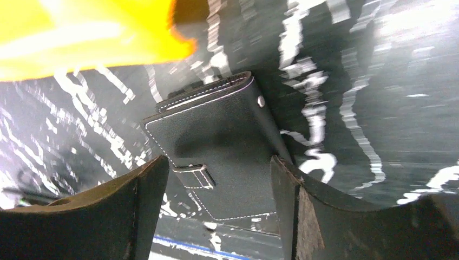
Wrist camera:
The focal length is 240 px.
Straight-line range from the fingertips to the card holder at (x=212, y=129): 2 centimeters.
